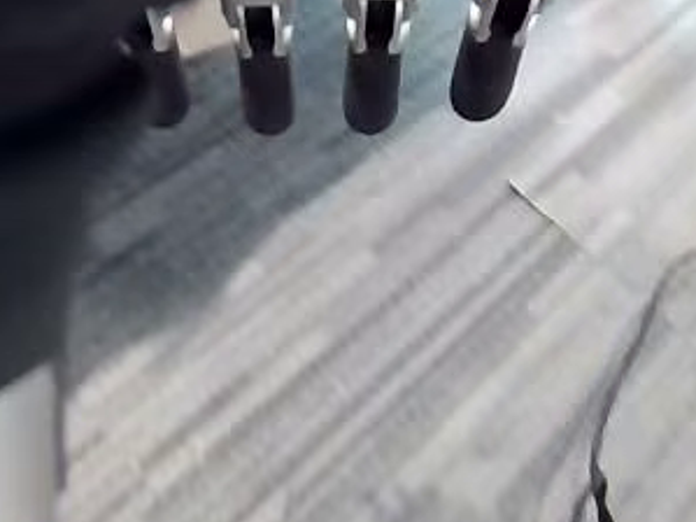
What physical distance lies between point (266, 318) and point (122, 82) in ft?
2.168

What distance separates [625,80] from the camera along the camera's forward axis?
0.919m

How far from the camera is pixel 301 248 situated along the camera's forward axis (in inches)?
30.22

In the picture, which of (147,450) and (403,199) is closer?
(147,450)

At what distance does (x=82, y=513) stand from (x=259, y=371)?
19.3 cm

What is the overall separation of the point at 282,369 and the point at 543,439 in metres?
0.260

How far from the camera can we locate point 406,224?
79.6cm

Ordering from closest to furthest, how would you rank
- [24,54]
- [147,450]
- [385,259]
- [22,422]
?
[24,54] → [22,422] → [147,450] → [385,259]

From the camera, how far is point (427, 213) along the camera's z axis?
806 millimetres

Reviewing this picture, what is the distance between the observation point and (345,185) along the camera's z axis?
812mm

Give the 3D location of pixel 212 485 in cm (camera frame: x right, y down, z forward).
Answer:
(-11.9, 19.8, 63.9)

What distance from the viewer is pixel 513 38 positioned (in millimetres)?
149

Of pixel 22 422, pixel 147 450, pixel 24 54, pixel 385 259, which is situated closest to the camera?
pixel 24 54

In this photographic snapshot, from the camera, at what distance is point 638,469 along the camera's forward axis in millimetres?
689

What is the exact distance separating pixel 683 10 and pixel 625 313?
1.547ft

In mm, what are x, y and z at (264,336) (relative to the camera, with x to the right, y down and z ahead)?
(-82, 75, 715)

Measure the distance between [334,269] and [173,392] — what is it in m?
0.204

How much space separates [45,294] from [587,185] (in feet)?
2.730

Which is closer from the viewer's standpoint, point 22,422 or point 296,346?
point 22,422

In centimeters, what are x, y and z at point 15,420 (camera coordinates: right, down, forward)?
(-3.7, 1.8, 8.3)

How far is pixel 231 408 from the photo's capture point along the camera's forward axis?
0.675 m

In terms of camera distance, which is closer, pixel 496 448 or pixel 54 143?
pixel 54 143

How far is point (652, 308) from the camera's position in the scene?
0.775 metres
